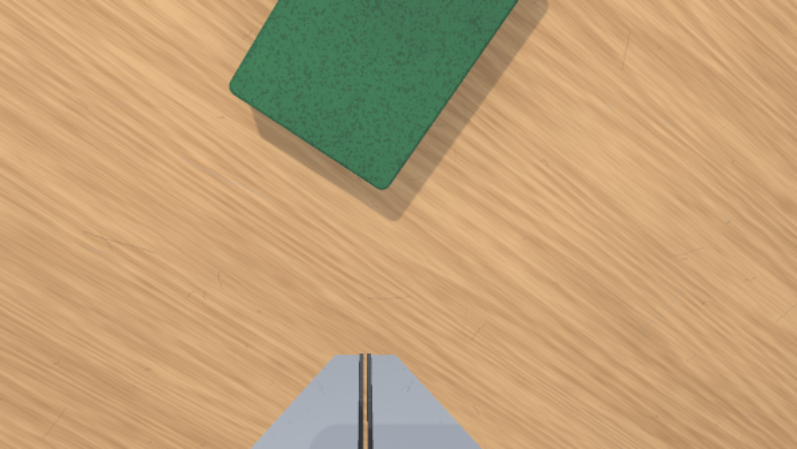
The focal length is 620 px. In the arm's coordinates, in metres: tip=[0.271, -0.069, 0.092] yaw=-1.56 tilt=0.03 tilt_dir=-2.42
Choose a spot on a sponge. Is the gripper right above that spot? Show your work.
Sponge: pixel (386, 30)
Where the gripper would land: (359, 240)
Offset right in the image ≈ 0.010 m
Offset up in the image ≈ 0.081 m
Image right, in the arm's axes = (cos(yaw), sin(yaw)) = (cos(-1.56), sin(-1.56)) = (0.011, -1.000)
Image up, in the arm's axes = (-sin(yaw), cos(yaw)) = (1.000, 0.011)
Move = offset right × image right + offset up × image up = 0.010 × (0.011, -1.000) + 0.081 × (1.000, 0.011) = (0.081, -0.009) m
Goal = tip + move = (0.271, -0.069) + (0.081, -0.009) = (0.352, -0.078) m
Length of the move = √(0.081² + (-0.009)²) = 0.081 m
Lined up (within 0.02 m)? 0.081 ≥ 0.02, so no
